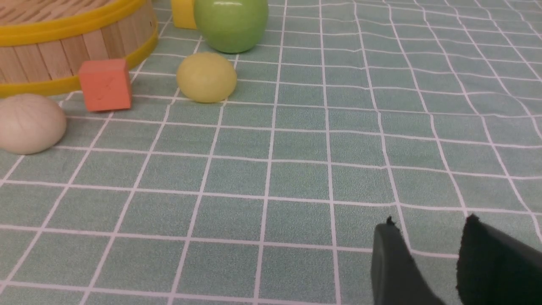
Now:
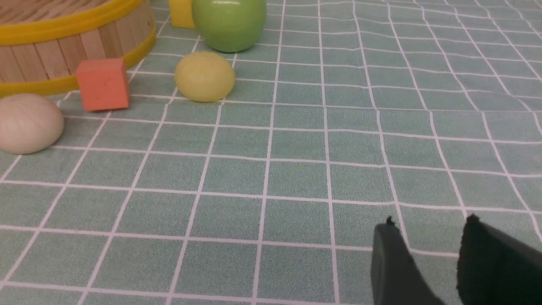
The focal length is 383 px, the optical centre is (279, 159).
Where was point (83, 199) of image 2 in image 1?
[85, 199]
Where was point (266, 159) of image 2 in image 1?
[268, 160]
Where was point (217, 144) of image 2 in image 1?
[218, 145]
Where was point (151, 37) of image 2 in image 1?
[153, 38]
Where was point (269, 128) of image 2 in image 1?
[271, 129]
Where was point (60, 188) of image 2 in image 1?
[62, 188]
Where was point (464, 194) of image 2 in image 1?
[466, 195]
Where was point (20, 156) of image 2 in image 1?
[23, 157]
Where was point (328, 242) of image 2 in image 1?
[330, 243]
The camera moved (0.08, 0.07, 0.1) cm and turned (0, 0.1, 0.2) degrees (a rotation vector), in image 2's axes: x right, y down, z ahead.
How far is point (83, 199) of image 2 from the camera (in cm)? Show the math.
Match in image 1: (85, 199)
Lens distortion: small
Corrected for the turn = (85, 199) rotated by (0, -0.1, -0.2) degrees = (84, 200)
Disparity in x = 84 - 83 = 1 px, too small to triangulate
Depth ≈ 29.2 cm
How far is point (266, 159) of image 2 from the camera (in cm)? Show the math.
Match in image 1: (268, 160)
Lens distortion: small
Corrected for the turn = (268, 160) rotated by (0, -0.1, -0.2) degrees = (267, 160)
Disparity in x = 267 - 266 = 1 px, too small to triangulate
Depth ≈ 30.5 cm
